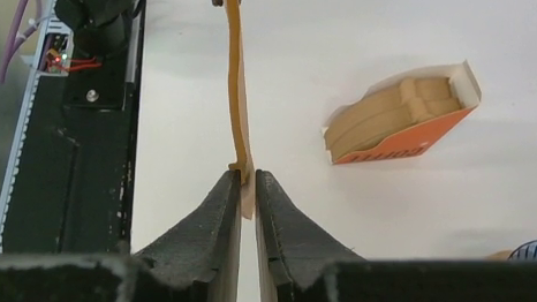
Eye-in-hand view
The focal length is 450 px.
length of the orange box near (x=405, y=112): 181 mm
